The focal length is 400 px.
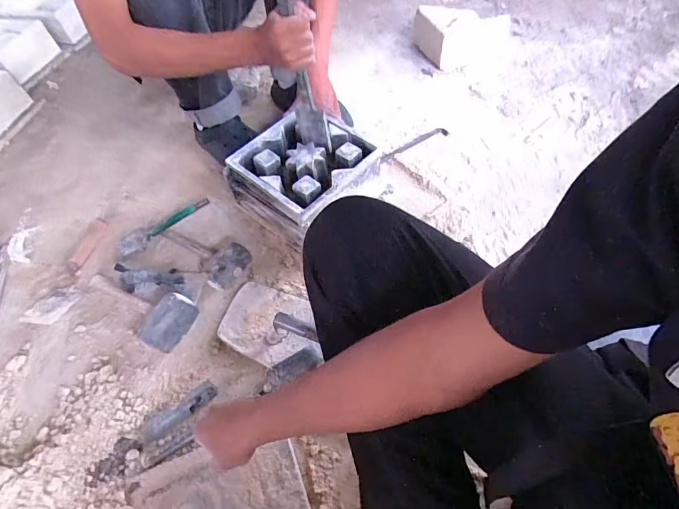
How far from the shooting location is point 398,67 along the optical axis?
109.0 cm

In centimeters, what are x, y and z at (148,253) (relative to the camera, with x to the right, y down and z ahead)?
(-40.3, -0.2, 85.0)

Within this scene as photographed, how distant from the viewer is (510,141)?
37.13 inches

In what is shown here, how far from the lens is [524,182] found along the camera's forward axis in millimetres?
867

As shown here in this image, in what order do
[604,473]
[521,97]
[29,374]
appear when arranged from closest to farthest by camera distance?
[604,473] → [29,374] → [521,97]

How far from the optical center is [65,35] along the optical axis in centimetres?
124.3

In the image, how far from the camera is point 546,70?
1.099 metres

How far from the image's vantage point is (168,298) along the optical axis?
0.690 meters

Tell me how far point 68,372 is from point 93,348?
5.4 cm

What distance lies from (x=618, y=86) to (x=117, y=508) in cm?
137.1

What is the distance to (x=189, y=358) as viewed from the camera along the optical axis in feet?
2.305

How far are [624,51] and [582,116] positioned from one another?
325 millimetres

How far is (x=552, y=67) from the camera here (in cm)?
110.5

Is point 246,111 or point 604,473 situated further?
point 246,111

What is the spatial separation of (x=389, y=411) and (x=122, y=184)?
89.9 centimetres

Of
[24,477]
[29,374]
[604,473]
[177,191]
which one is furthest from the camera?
[177,191]

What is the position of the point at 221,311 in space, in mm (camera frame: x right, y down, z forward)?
(-220, 107, 753)

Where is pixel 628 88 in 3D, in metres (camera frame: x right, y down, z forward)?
(0.730, -0.420, 1.014)

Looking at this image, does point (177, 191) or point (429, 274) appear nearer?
point (429, 274)

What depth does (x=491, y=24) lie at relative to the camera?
1138 mm

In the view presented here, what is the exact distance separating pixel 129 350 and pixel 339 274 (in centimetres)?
53.0

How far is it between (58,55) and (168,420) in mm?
1200

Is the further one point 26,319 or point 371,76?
point 371,76
